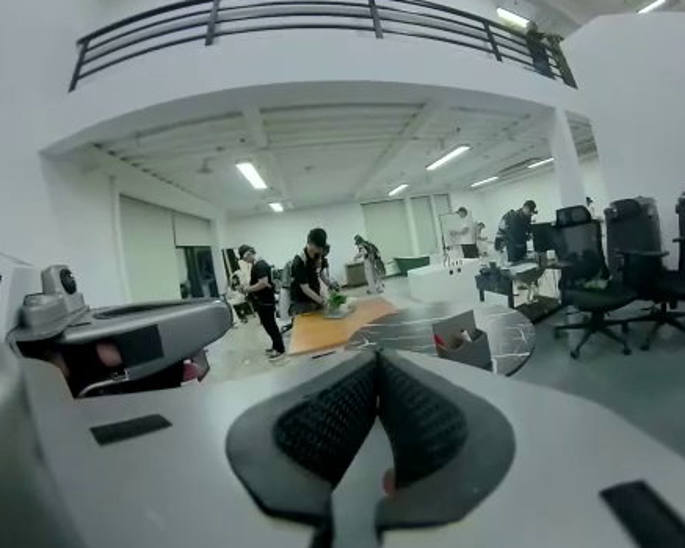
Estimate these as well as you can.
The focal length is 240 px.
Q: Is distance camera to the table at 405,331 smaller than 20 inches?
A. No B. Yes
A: A
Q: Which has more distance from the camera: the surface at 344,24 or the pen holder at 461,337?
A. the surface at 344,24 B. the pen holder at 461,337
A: A
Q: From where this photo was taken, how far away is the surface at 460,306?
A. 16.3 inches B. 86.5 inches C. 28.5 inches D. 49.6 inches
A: D
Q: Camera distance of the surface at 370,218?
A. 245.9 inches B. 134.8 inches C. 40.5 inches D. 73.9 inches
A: A
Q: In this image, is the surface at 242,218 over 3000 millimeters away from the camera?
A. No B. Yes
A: B
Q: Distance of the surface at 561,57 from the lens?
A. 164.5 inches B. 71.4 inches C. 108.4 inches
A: B
